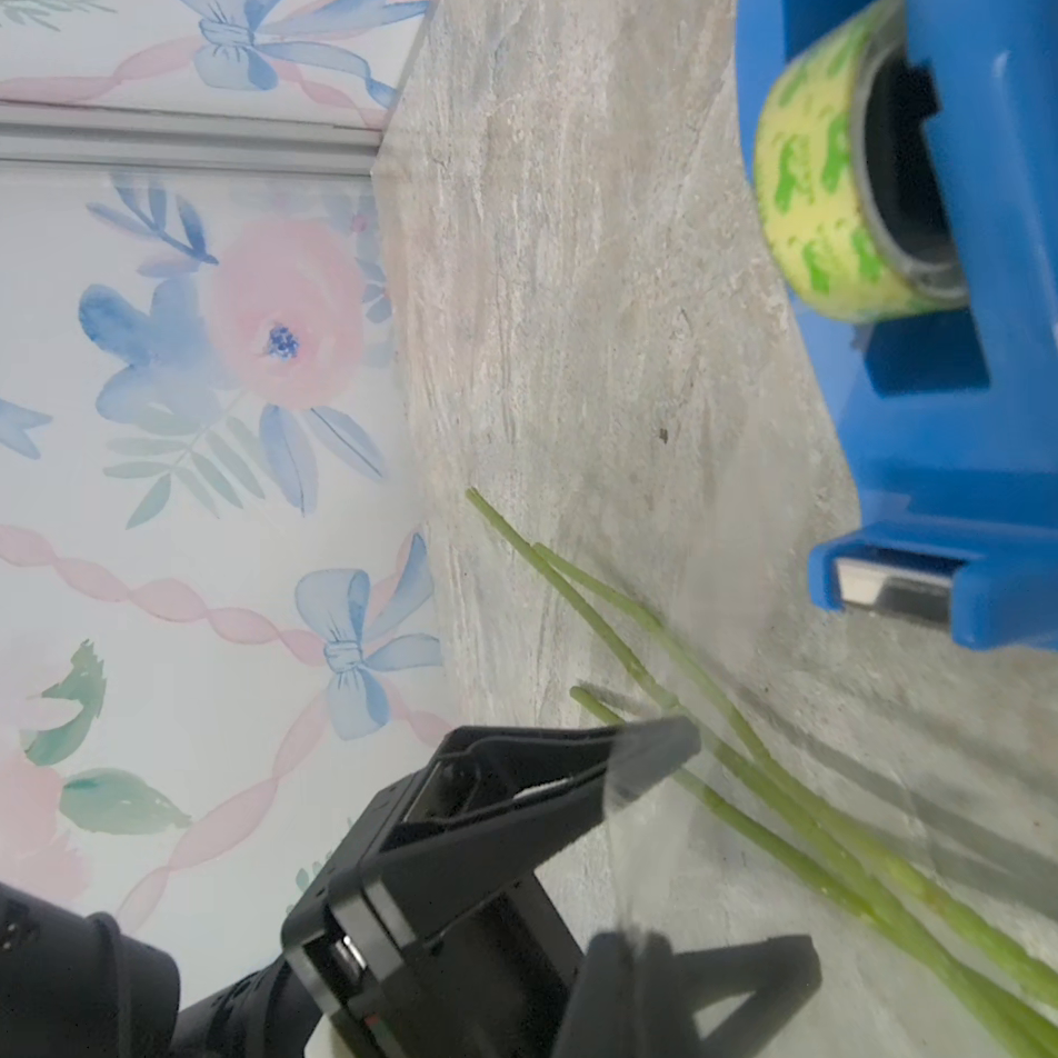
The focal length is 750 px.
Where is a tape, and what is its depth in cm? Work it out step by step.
Location: (846, 189)
Opposite edges: (755, 176), (923, 148)
Span in the image = √((923 - 755)² + (176 - 148)²) = 170 px
True span ≈ 2.2 cm
Distance from the camera = focal length · true span / span in the image = 750 · 2.2 / 170 = 9.7 cm
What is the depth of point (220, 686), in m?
0.605
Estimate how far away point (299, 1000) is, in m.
0.194
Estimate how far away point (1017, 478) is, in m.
0.110
